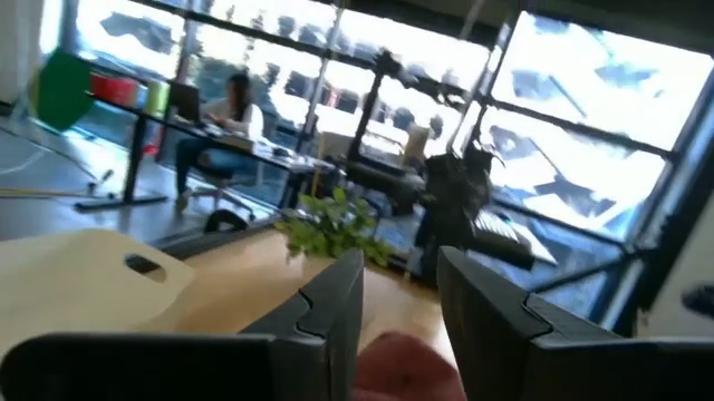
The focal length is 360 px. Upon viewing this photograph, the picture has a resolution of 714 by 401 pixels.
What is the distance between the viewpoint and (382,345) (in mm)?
410

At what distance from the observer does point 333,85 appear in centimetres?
345.2

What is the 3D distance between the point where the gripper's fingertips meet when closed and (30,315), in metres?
0.374

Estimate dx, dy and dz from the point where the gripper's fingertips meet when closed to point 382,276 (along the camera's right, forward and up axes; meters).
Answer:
(0.035, 0.639, -0.132)

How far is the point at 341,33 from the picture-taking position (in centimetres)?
323.7

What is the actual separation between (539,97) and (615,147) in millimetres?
740

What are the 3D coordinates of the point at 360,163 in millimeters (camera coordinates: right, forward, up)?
(2, 1313, 149)

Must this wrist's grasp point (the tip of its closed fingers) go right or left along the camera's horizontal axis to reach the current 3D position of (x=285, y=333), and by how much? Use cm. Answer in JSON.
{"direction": "left", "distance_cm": 2.2}

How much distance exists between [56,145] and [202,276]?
4.315 meters

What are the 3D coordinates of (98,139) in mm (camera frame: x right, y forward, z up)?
(-2807, 3834, 692)

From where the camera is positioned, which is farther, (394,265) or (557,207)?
(557,207)

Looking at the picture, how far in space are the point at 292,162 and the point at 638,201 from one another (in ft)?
9.217

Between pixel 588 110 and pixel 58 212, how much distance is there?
13.238 feet

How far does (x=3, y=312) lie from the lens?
303 millimetres

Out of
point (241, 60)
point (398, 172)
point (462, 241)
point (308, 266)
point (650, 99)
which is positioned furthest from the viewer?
point (241, 60)

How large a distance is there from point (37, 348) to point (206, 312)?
45.0 centimetres

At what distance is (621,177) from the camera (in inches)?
116.01

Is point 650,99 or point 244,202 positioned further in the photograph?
point 244,202

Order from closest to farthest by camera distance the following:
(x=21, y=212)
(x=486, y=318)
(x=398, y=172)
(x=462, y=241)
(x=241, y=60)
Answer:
(x=486, y=318), (x=462, y=241), (x=398, y=172), (x=21, y=212), (x=241, y=60)

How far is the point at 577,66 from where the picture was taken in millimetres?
2845

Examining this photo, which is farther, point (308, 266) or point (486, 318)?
point (308, 266)

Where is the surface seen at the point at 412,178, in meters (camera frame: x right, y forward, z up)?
(0.186, 1.295, 0.091)

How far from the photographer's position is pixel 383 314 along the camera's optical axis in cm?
59.1

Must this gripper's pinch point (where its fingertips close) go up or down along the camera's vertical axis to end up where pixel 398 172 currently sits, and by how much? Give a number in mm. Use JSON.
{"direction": "up", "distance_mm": 135}

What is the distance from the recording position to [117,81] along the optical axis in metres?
2.434

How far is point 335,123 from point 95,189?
7.100ft

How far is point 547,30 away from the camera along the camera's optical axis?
2.851 meters
